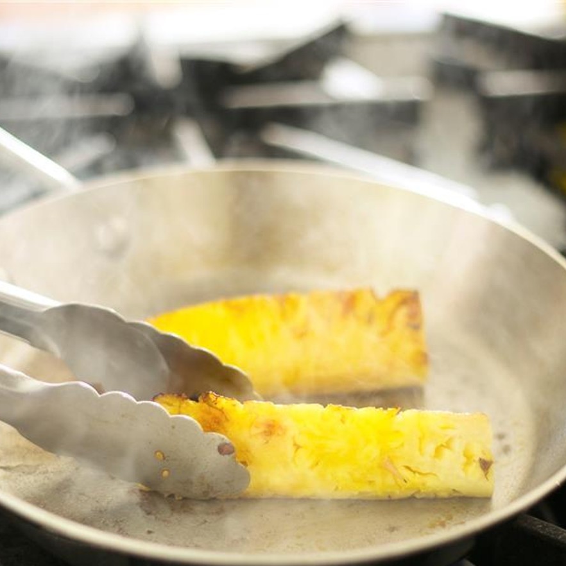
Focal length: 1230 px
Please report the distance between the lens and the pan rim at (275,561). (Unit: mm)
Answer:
Roughly 384 mm.
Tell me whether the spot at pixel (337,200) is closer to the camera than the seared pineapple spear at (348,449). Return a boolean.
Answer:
False
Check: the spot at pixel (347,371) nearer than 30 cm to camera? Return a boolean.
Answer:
False
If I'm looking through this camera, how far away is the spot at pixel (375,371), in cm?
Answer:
Roughly 54.7 cm.
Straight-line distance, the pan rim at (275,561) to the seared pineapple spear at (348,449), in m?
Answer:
Roughly 0.103 m.
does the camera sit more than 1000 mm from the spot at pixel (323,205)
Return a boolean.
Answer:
False
